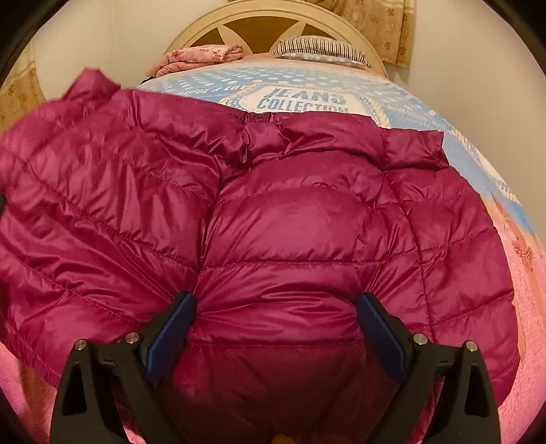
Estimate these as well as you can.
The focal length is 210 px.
<question>The bed at column 426, row 113 — depth? (in millimeters) Reply in plain English.</question>
<answer>The depth is 441 millimeters.</answer>
<question>The spot at pixel column 353, row 116 — depth? (in millimeters) Reply in plain English.</question>
<answer>The depth is 174 millimeters.</answer>
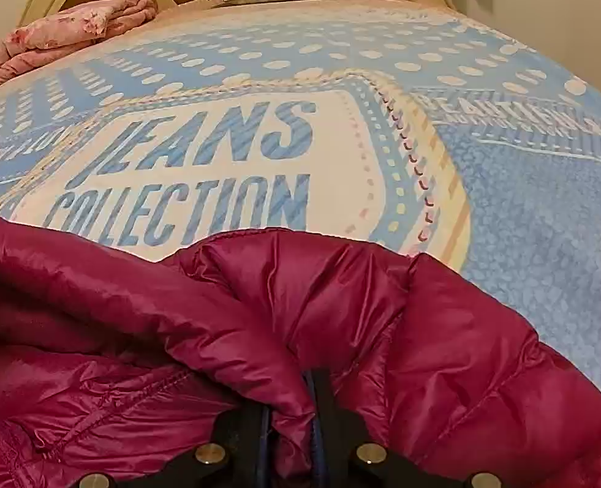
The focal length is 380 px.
<question>The bedspread at column 587, row 253 — depth? (in millimeters) Reply in plain English.</question>
<answer>The depth is 153 millimeters.</answer>
<question>The puffy magenta quilted jacket at column 97, row 351 — depth? (in millimeters) Reply in plain English.</question>
<answer>The depth is 115 millimeters.</answer>
